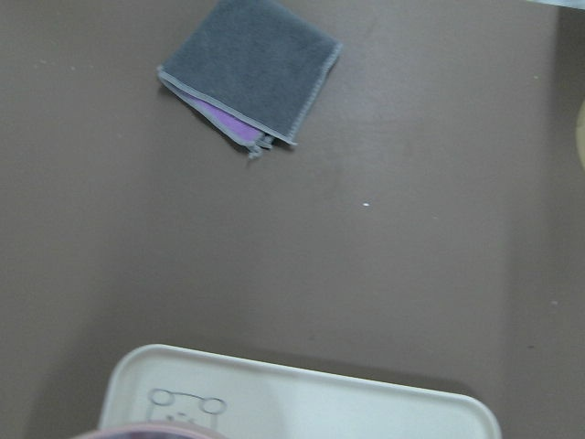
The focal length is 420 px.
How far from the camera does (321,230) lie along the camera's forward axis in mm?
365

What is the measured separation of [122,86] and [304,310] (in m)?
0.26

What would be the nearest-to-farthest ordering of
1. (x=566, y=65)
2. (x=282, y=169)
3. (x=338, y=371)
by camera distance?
(x=338, y=371) < (x=282, y=169) < (x=566, y=65)

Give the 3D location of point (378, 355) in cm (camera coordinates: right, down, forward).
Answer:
(7.0, 11.3, 34.9)

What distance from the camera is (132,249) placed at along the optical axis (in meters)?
0.36

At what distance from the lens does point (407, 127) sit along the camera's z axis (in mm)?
385

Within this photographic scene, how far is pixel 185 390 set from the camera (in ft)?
1.10

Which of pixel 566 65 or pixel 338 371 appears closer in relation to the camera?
pixel 338 371

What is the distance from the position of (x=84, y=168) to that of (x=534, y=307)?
0.41m

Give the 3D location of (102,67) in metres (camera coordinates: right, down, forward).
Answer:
(-0.172, -0.136, 0.381)

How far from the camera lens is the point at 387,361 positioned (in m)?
0.35

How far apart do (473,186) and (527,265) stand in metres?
0.08

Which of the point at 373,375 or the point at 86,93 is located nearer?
the point at 373,375

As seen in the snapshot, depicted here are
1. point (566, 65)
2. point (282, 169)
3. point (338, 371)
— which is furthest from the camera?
point (566, 65)

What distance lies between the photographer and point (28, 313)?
1.125ft

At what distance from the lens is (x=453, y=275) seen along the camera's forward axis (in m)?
0.36

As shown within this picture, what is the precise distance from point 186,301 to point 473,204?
0.26m

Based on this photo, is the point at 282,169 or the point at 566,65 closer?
the point at 282,169

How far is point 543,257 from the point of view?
0.37 metres

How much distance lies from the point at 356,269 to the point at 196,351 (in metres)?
0.15

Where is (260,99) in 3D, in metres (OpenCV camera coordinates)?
(-0.029, -0.105, 0.374)

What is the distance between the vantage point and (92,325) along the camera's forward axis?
344mm

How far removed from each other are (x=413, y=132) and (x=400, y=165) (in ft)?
0.11
